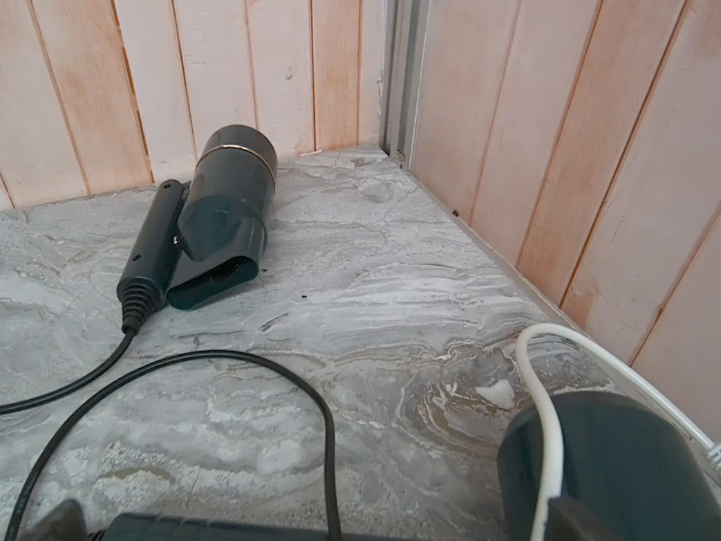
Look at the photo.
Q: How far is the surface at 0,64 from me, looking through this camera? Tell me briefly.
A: Looking through the camera, the surface at 0,64 is about 37.8 cm away.
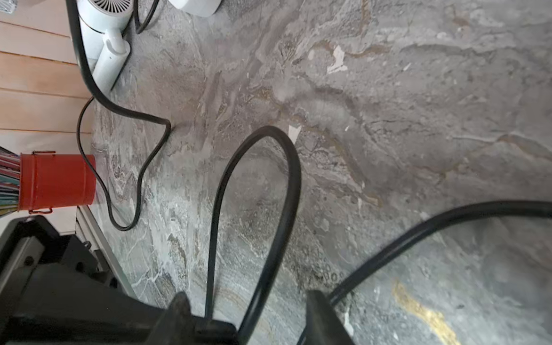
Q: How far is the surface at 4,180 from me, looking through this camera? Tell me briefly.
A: Looking through the camera, the surface at 4,180 is about 47.7 cm away.
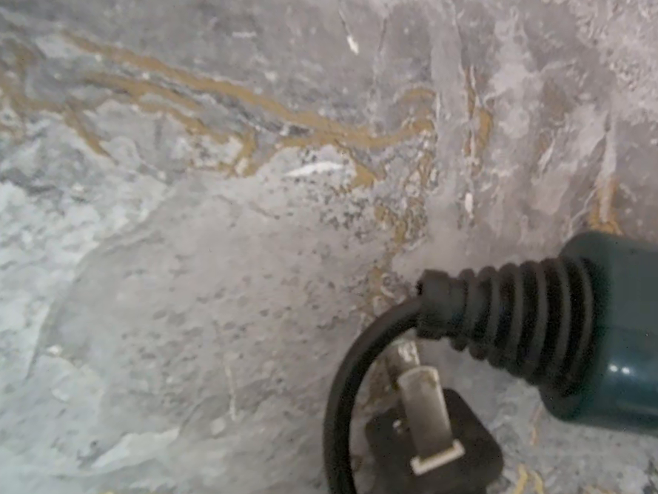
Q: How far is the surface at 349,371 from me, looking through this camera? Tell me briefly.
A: Looking through the camera, the surface at 349,371 is about 9.3 cm away.
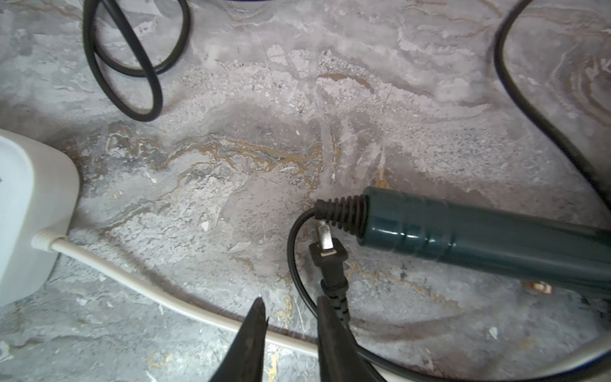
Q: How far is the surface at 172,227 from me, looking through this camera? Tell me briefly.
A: Looking through the camera, the surface at 172,227 is about 14.7 cm away.
